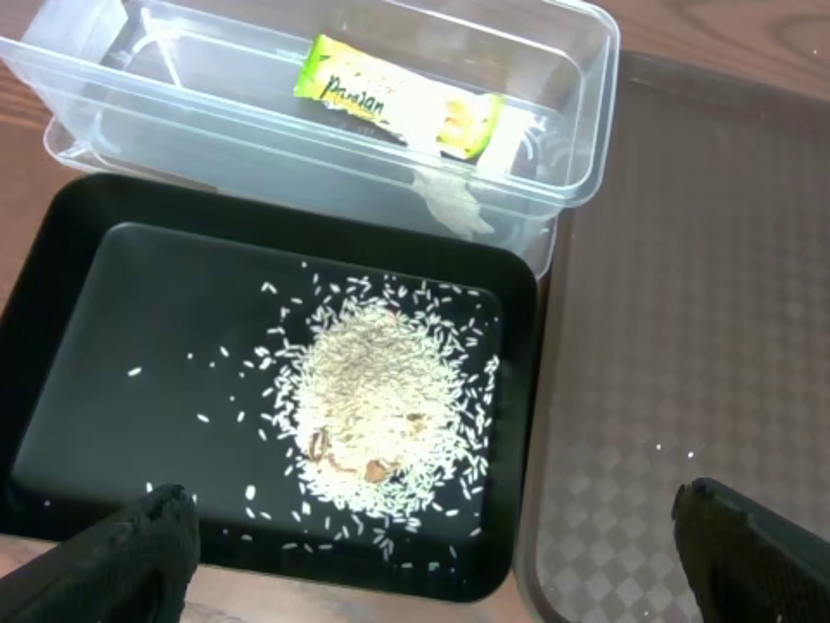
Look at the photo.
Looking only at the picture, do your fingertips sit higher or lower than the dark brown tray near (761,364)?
lower

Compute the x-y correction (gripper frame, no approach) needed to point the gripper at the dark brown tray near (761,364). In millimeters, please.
217mm to the right, 120mm down

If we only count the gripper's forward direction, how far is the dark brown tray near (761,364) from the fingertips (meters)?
0.246m

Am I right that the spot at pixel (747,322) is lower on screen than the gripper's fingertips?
no

